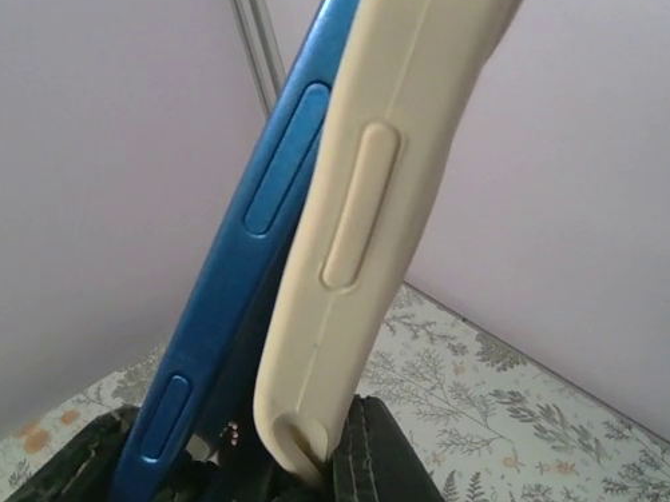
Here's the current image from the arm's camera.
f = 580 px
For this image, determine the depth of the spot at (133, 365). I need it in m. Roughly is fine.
0.67 m
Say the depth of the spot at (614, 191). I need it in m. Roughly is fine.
0.39 m
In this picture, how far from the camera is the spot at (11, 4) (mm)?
522 mm
